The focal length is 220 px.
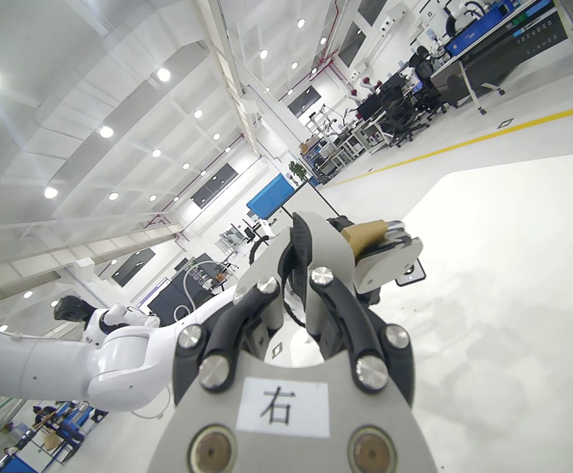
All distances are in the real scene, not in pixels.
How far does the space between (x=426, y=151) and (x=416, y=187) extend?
922 millimetres

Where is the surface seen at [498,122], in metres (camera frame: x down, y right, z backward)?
(-0.966, 1.957, -1.866)

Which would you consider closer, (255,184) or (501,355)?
(501,355)

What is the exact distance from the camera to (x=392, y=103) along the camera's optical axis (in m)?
3.843

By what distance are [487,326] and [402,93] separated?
15.384ft

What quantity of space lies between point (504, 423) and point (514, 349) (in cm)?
7.0

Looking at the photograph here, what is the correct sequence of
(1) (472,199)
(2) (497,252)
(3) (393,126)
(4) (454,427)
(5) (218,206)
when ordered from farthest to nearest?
1. (5) (218,206)
2. (3) (393,126)
3. (1) (472,199)
4. (2) (497,252)
5. (4) (454,427)

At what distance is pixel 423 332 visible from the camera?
28.5 cm

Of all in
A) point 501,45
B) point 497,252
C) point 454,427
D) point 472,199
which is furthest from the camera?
point 501,45

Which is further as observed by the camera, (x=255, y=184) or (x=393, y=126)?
(x=255, y=184)

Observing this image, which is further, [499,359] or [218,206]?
[218,206]

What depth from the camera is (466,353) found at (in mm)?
224

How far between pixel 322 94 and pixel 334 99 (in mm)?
402

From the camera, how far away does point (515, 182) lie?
1.103 feet

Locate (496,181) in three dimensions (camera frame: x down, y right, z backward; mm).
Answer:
(-81, 382, -376)

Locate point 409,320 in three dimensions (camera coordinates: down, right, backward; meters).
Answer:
(0.145, 0.182, -0.317)

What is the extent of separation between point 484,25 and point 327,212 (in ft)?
7.395

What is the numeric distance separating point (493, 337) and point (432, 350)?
0.228ft

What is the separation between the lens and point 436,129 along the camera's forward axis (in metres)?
3.134

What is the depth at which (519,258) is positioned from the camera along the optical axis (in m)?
0.250

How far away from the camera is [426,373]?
0.792 ft

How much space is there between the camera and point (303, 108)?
6.478m

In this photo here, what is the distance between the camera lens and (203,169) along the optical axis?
6238 mm
